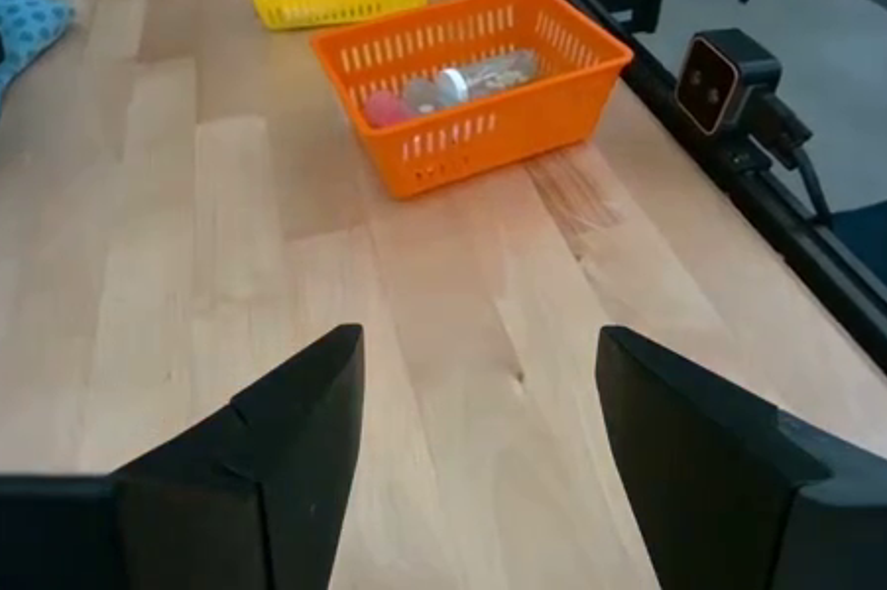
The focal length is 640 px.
Question: How far forward, along the gripper's axis, is the white stick at [461, 79] from the tips of the jaws in cm?
Answer: 31.7

Question: wrist cam says up or down from the gripper's centerline for the white stick at [461, 79]?
Answer: up

